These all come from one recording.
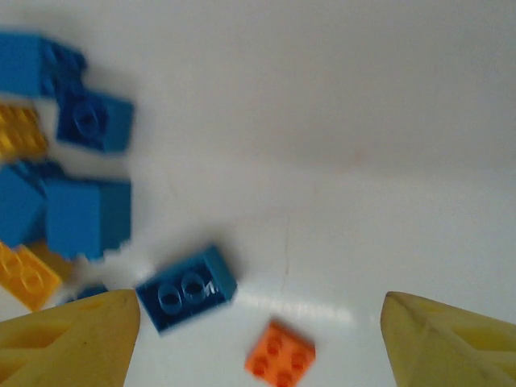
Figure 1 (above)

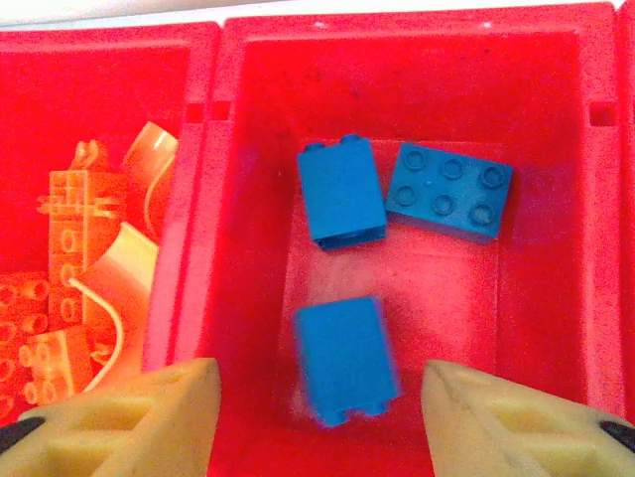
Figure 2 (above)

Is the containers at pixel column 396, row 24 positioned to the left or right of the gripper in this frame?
Right.
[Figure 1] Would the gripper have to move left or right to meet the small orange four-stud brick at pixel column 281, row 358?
Right.
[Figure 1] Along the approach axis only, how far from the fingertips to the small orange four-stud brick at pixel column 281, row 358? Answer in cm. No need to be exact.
5 centimeters.
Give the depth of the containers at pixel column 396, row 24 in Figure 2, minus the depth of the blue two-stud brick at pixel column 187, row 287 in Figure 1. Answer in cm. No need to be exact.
-5 centimeters.
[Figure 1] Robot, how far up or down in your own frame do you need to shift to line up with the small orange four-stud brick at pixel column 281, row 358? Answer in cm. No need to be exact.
Down by 10 centimeters.
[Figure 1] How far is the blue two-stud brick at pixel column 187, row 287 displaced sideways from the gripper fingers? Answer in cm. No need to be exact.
Left by 4 centimeters.
